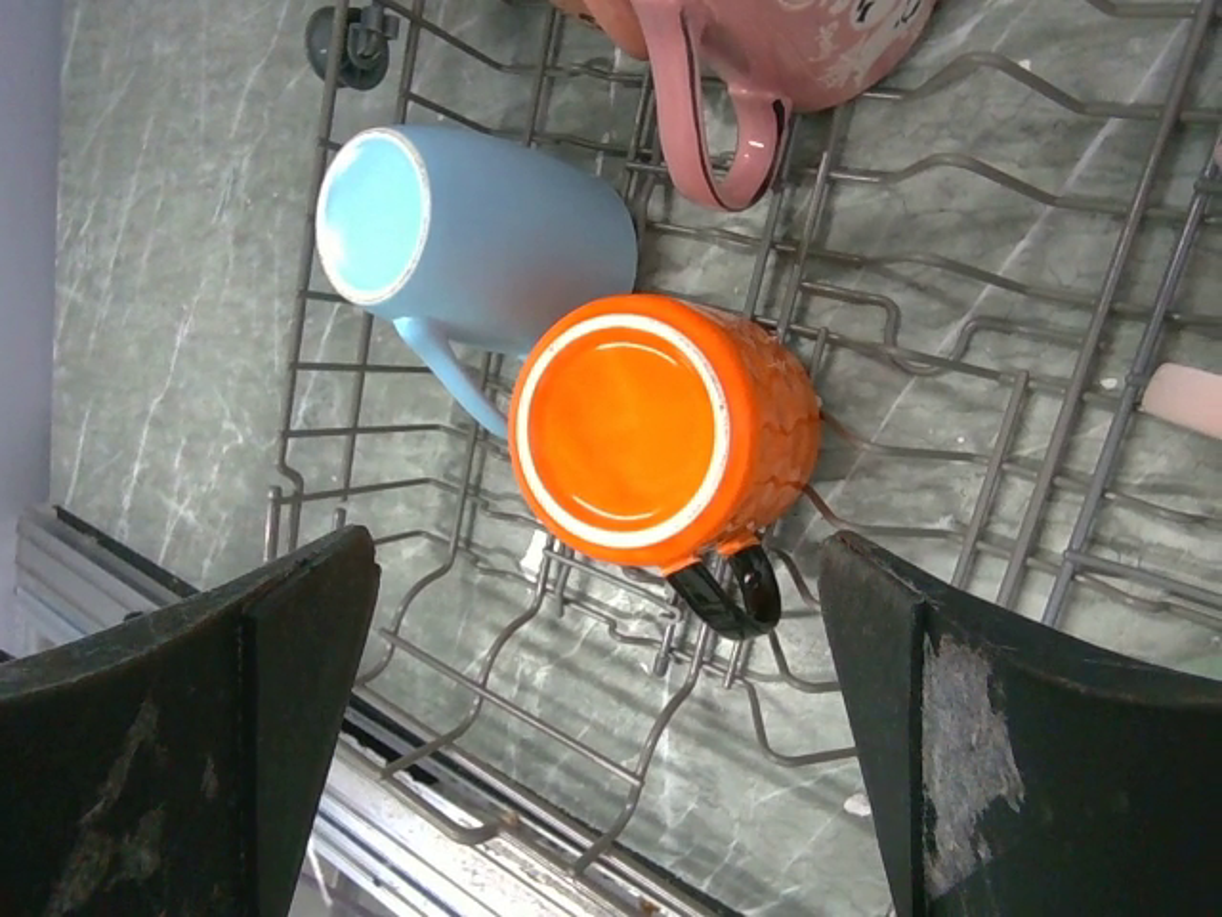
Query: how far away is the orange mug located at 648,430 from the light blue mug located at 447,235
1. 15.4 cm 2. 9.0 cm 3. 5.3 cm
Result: 2
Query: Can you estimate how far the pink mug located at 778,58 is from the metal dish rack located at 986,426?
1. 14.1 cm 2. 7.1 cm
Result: 1
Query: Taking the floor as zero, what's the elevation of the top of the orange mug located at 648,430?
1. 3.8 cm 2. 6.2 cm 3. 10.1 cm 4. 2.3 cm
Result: 3
